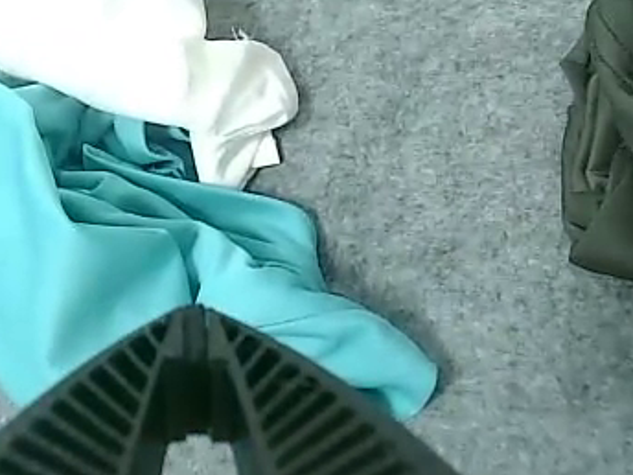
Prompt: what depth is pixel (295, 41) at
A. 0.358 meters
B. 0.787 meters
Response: A

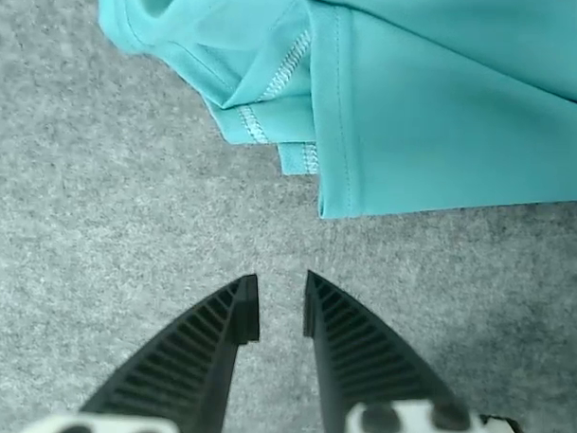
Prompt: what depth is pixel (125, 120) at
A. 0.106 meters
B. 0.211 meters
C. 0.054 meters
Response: B

